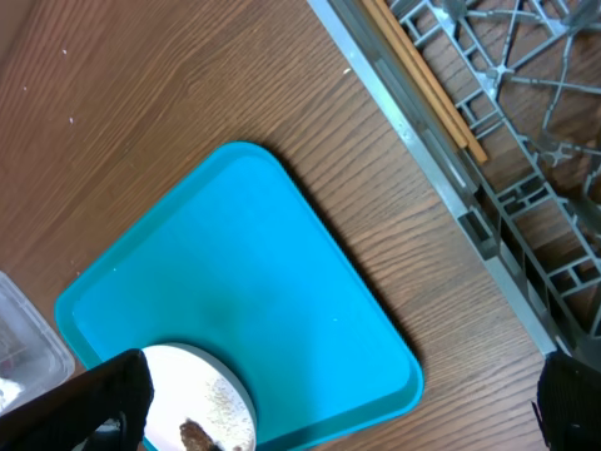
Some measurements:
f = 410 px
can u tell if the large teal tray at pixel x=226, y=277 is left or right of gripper left
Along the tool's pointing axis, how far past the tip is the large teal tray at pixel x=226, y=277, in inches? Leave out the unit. 11.5
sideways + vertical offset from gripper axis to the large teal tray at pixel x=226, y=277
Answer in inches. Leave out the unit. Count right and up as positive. (-4.9, -6.2)
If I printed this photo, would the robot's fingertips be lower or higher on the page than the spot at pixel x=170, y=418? higher
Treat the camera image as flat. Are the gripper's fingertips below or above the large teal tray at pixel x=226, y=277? below
